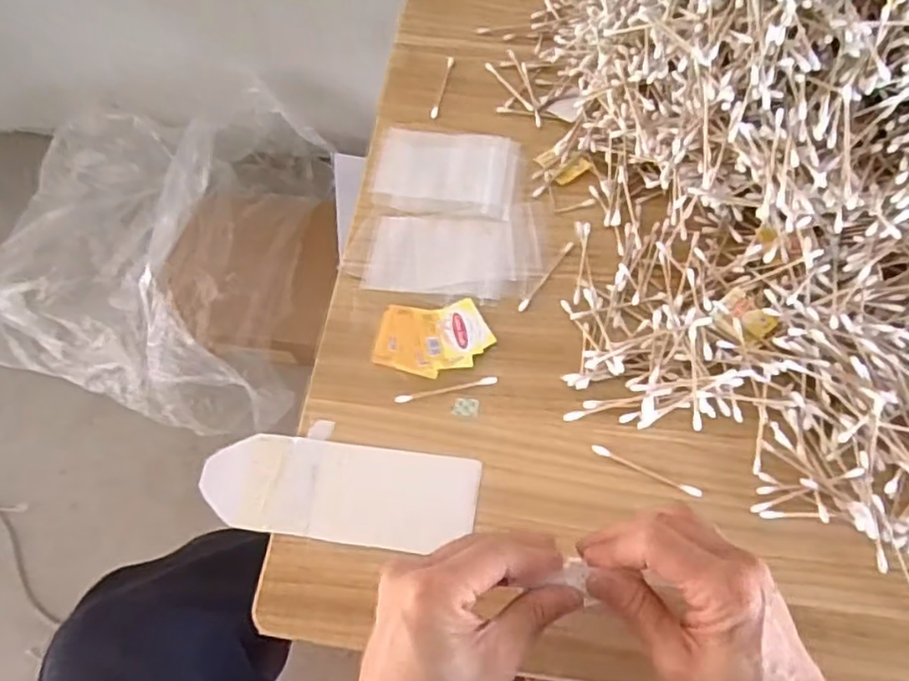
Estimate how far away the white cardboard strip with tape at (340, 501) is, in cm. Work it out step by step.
Edges: (201, 473), (477, 509)
Real size ≈ 19.9 cm
Apparent size = √((477 − 201)² + (509 − 473)²) = 278 px
Focal length ≈ 650 px
Depth = focal length × real size ÷ apparent size = 650 × 19.9 ÷ 278 = 46.5 cm
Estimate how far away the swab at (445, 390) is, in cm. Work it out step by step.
Edges: (393, 400), (497, 379)
Real size ≈ 8.0 cm
Apparent size = √((497 − 393)² + (400 − 379)²) = 106 px
Depth = focal length × real size ÷ apparent size = 650 × 8.0 ÷ 106 = 49.1 cm
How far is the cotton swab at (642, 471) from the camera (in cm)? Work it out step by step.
Edges: (591, 447), (702, 495)
Real size ≈ 8.4 cm
Apparent size = √((702 − 591)² + (495 − 447)²) = 121 px
Depth = focal length × real size ÷ apparent size = 650 × 8.4 ÷ 121 = 45.1 cm
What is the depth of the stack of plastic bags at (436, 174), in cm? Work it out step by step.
Edges: (373, 169), (517, 181)
Real size ≈ 12.8 cm
Apparent size = √((517 − 373)² + (181 − 169)²) = 144 px
Depth = focal length × real size ÷ apparent size = 650 × 12.8 ÷ 144 = 57.8 cm
